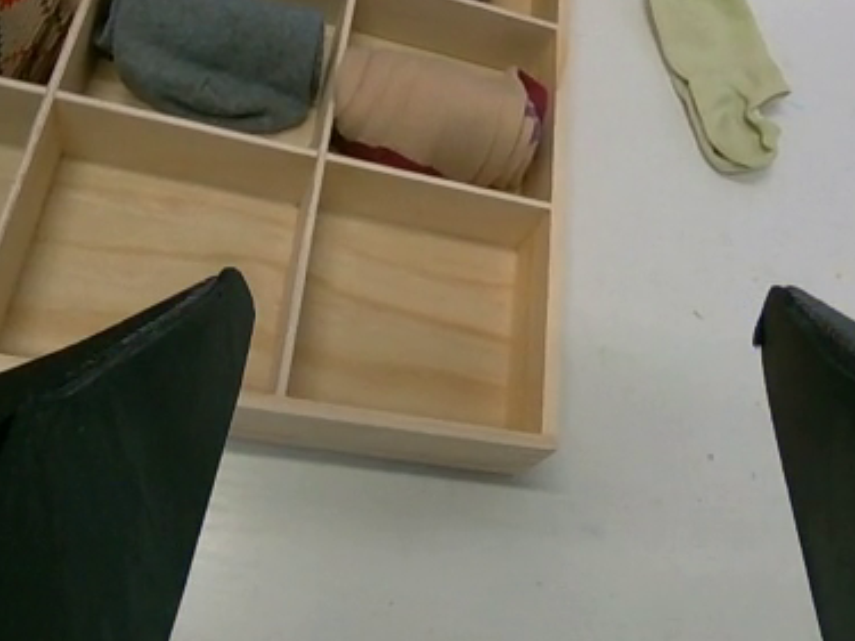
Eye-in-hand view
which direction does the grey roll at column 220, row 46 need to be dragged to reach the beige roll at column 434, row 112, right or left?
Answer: right
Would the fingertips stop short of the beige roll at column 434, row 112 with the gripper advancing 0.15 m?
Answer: yes
